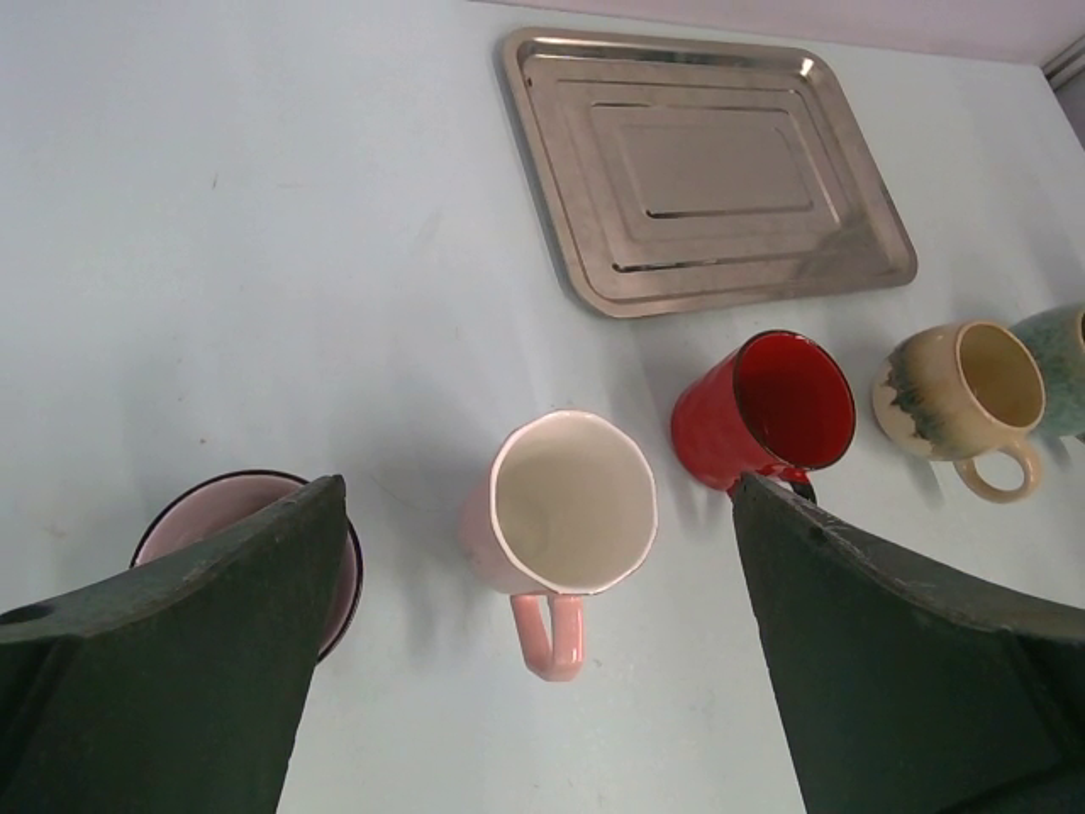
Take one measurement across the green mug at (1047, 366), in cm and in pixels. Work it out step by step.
Physical size ~ 10.5 cm
Opposite edges: (1047, 311), (1047, 434)
Apparent size = 434 - 311 = 123 px
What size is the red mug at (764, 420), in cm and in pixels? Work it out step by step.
Physical size ~ 10.9 cm
Opposite edges: (722, 488), (813, 343)
Apparent size = sqrt((813 - 722)**2 + (488 - 343)**2) = 171 px
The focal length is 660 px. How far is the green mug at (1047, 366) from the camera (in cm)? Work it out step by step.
Depth = focal length * physical size / apparent size = 660 * 10.5 / 123 = 56.3 cm
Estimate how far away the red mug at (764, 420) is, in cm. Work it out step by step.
Depth = focal length * physical size / apparent size = 660 * 10.9 / 171 = 42.1 cm
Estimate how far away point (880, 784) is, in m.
0.085
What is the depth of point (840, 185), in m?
0.605
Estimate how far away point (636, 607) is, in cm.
41.2
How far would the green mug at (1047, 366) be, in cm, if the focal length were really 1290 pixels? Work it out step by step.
Depth = focal length * physical size / apparent size = 1290 * 10.5 / 123 = 110.1 cm
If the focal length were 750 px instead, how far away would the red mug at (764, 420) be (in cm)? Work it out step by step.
Depth = focal length * physical size / apparent size = 750 * 10.9 / 171 = 47.8 cm
